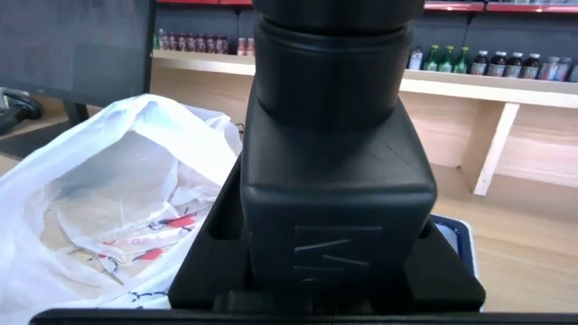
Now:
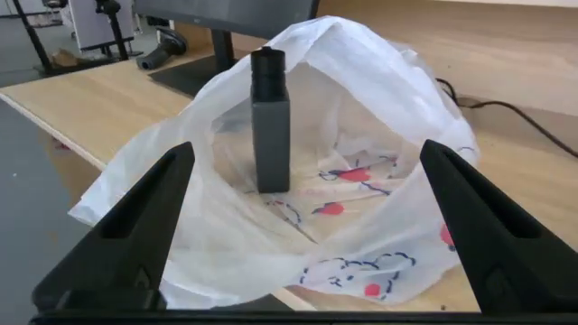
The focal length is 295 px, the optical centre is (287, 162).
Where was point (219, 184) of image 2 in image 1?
[38, 249]
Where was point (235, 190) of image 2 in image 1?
[56, 252]
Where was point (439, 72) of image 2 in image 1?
hidden
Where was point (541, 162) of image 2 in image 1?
hidden
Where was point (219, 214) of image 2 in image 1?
[27, 277]
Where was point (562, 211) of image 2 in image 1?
hidden
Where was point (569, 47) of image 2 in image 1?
hidden
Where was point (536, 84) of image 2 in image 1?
hidden
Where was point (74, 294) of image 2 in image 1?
on the gripper
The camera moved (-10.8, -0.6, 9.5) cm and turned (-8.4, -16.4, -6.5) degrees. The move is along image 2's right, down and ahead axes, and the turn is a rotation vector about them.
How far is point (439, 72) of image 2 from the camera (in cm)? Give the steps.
Same point in image 1: hidden, so can't triangulate
Estimated depth ≈ 55.5 cm
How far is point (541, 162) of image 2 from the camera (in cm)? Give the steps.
Same point in image 1: hidden, so can't triangulate
Estimated depth ≈ 36.5 cm
